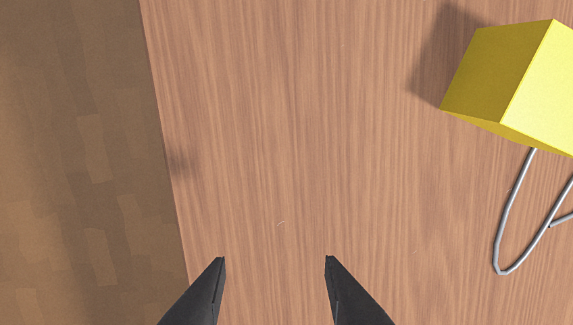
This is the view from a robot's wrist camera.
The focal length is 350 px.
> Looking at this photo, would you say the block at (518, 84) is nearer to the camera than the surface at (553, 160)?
Yes
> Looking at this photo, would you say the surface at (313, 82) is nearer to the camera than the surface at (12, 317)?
Yes
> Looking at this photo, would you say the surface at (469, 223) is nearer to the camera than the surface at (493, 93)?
No
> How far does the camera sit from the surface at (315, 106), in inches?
8.6 inches
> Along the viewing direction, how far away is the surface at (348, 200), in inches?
9.5 inches
